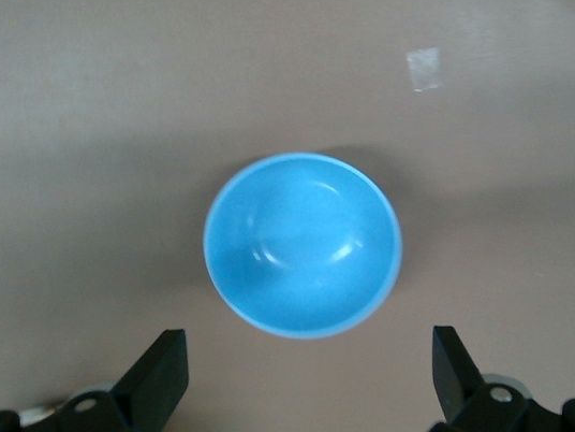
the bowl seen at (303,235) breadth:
136 mm.
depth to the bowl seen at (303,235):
333 mm.
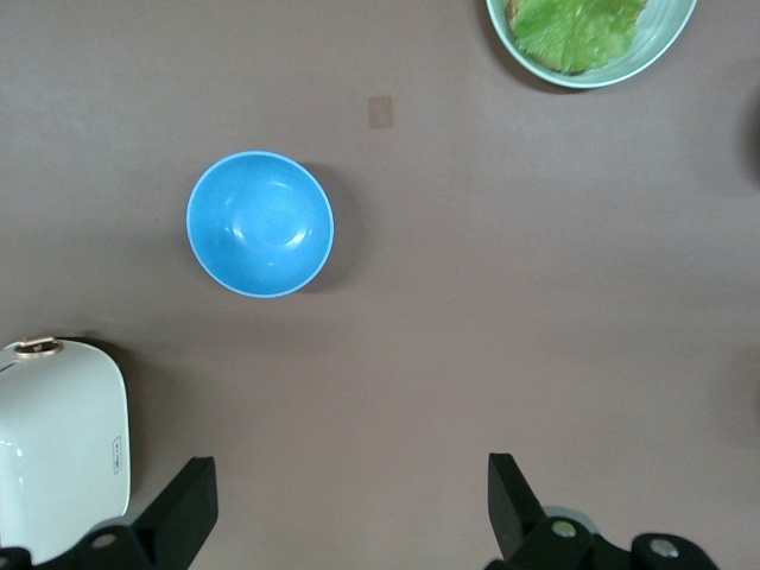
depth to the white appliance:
407 mm.
